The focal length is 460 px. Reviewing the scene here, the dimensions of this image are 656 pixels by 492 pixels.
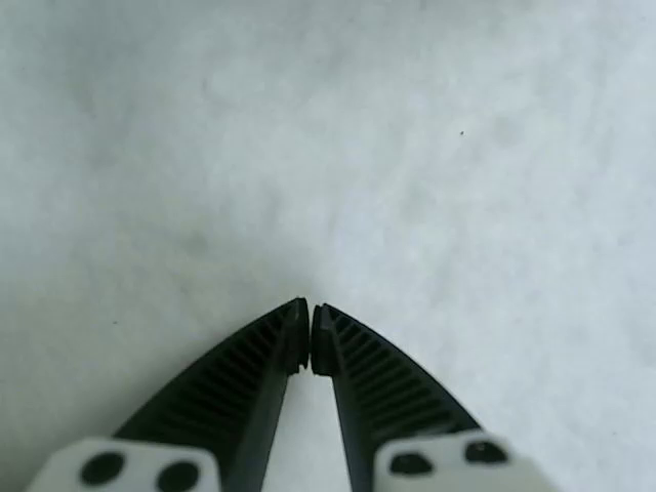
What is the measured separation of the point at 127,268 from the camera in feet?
0.435

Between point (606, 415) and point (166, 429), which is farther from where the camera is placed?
point (606, 415)

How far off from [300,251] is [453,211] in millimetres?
48

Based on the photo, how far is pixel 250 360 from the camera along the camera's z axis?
0.339ft

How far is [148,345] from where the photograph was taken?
13.1 centimetres

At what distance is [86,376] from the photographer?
0.424ft

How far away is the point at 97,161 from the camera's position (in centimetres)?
13.4

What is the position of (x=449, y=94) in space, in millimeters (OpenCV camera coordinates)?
(35, -47, 143)

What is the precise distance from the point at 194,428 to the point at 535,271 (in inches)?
4.21

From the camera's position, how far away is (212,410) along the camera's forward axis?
88 millimetres

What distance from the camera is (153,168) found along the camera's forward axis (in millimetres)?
135

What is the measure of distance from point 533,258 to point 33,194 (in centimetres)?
14.8

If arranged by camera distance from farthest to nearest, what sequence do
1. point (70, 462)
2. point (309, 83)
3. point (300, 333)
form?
point (309, 83) > point (300, 333) > point (70, 462)

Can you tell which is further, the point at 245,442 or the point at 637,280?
the point at 637,280

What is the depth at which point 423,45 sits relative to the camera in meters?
0.144

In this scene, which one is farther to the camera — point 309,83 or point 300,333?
point 309,83

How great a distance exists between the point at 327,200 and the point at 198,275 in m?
0.044

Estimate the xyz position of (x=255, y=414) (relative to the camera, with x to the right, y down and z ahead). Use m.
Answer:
(-0.015, 0.032, 0.088)

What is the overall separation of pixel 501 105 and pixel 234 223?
0.090 metres

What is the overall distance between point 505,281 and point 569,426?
4.7cm

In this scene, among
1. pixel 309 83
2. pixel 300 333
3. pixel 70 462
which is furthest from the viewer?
pixel 309 83

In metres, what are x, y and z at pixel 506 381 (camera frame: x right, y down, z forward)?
(0.051, 0.041, 0.139)

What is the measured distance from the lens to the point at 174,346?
13.2 cm
